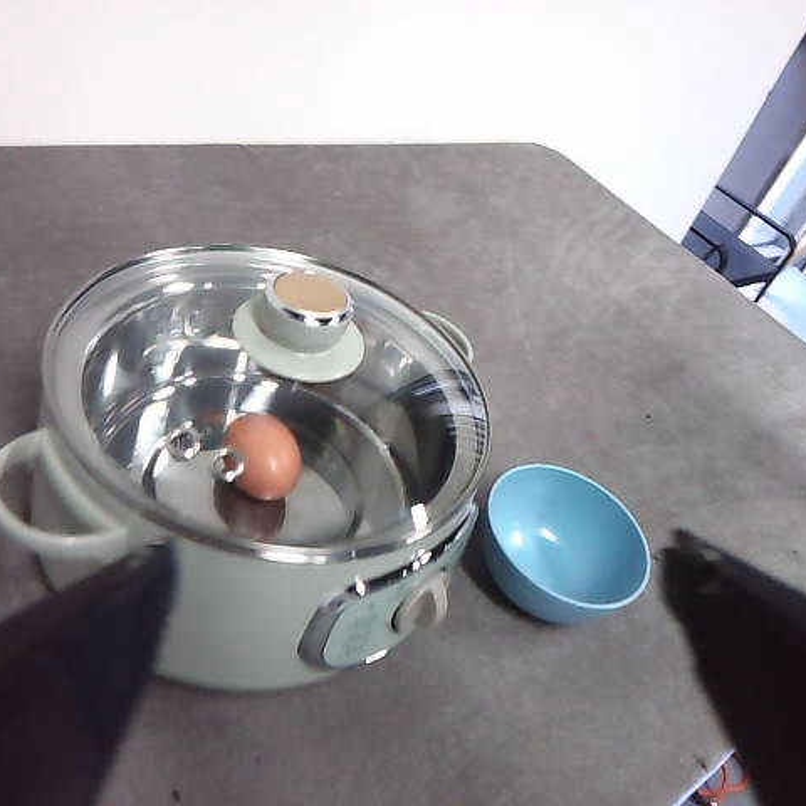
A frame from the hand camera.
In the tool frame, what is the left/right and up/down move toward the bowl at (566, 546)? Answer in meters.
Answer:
Shift 0.103 meters right and 0.218 meters down.
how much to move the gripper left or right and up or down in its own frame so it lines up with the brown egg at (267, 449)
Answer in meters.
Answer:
Go 0.093 meters left and 0.112 meters down.
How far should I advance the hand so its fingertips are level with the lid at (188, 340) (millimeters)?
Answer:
Approx. 323 millimeters.
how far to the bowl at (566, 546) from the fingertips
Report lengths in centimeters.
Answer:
My estimate: 43.8 centimeters.
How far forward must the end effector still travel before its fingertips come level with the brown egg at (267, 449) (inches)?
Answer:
The brown egg at (267, 449) is 11.8 inches ahead.
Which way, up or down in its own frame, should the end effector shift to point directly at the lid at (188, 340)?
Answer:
The gripper should go down.
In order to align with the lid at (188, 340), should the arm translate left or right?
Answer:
Left, no doubt.
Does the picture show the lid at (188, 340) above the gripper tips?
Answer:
Yes.
